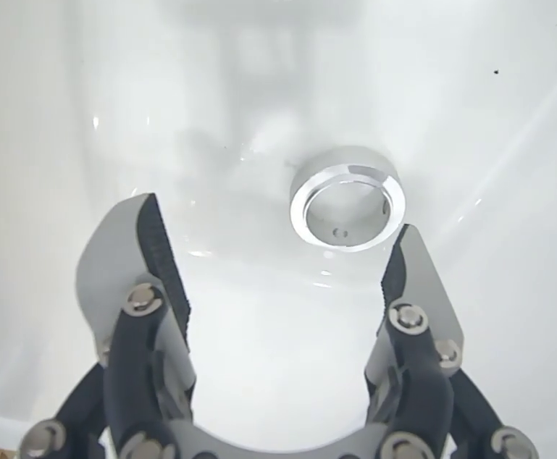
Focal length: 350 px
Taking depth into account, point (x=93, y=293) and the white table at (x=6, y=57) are 11 cm apart.
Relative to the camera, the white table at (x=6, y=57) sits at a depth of 12 cm.
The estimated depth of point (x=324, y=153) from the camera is 15 cm.
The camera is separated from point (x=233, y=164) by 15 cm.
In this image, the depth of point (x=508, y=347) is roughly 25 cm.
